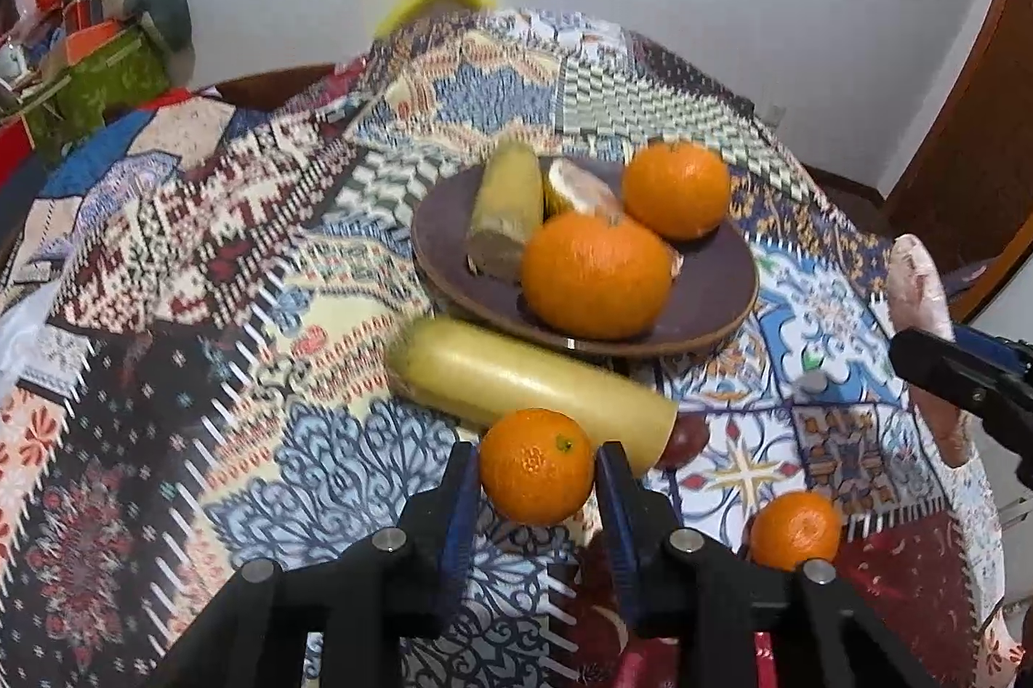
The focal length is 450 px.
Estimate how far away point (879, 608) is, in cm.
12.9
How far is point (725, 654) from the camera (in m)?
0.048
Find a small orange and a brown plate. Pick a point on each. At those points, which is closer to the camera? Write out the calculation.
Small orange: at (537, 459), depth ≈ 10.9 cm
Brown plate: at (714, 289), depth ≈ 22.9 cm
Depths: 10.9 < 22.9
Closer to the camera: small orange
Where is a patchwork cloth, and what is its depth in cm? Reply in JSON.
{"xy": [206, 413], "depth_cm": 14.2}
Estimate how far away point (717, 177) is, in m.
0.236
